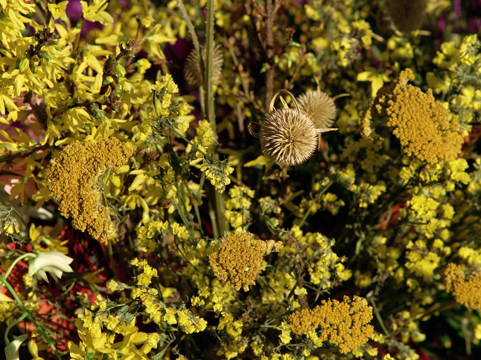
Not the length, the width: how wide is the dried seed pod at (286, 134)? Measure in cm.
Around 4.0 centimeters
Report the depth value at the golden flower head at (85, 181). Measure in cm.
Around 48.3 centimeters
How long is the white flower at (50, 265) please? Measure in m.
Around 0.031 meters
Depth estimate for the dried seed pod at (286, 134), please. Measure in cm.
Around 50.5 centimeters
